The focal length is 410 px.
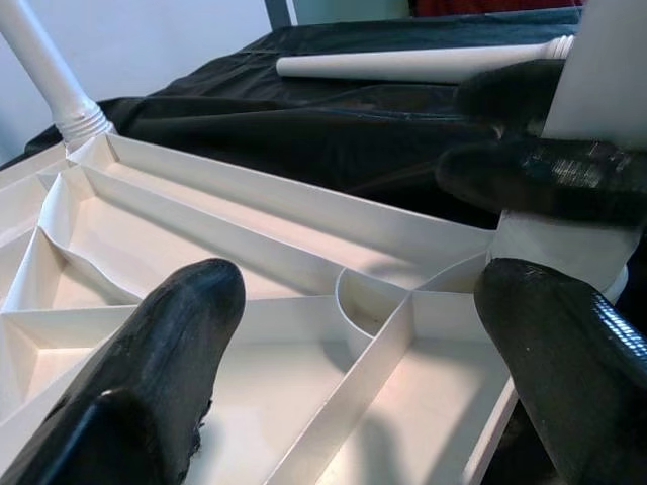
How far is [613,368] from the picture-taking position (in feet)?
0.201

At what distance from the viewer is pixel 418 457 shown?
0.146 m

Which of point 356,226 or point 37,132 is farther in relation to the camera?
point 37,132

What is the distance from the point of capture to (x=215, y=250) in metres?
0.256

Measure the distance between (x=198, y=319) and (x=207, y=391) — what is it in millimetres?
16

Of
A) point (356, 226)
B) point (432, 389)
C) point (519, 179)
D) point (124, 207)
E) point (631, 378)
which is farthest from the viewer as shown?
point (124, 207)

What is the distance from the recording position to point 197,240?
0.876ft

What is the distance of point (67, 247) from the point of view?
0.305 m

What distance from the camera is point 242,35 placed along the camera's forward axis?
79.8 centimetres

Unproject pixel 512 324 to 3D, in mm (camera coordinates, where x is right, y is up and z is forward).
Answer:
(39, -17, 86)

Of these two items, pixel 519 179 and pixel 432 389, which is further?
pixel 432 389

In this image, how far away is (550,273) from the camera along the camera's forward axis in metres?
0.080

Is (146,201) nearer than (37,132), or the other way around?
(146,201)

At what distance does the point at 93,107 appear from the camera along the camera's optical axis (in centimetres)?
41.1

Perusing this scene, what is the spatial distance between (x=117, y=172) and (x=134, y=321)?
0.384 metres

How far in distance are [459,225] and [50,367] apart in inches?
8.05

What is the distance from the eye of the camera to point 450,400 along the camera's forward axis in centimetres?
15.7

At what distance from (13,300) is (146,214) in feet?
0.399

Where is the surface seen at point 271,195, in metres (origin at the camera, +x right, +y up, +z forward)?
(-0.039, 0.034, 0.286)

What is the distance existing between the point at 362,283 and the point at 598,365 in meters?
0.126

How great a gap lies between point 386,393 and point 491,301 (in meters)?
0.087

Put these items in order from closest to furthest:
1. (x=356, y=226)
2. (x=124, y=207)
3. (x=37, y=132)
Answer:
1. (x=356, y=226)
2. (x=124, y=207)
3. (x=37, y=132)

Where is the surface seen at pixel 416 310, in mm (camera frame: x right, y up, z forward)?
(37, -28, 172)
